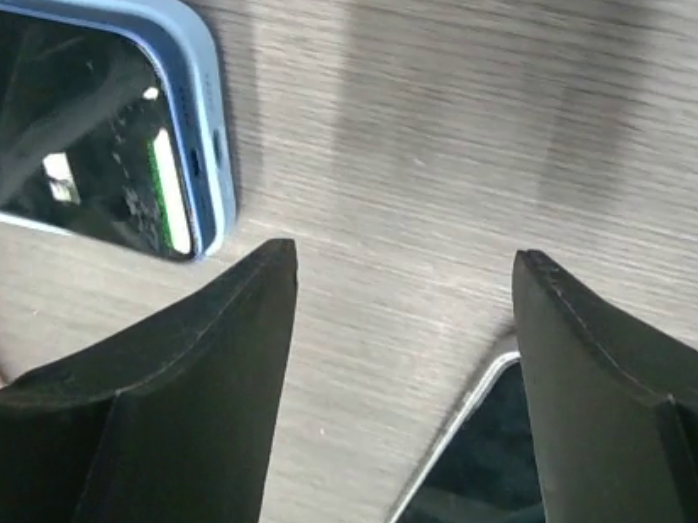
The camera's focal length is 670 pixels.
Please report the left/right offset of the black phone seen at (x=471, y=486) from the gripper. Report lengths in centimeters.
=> 2.2 right
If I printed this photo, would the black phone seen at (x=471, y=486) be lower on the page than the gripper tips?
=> yes
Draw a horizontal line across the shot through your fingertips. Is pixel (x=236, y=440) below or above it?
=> below
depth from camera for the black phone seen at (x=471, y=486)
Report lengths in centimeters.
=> 22.3
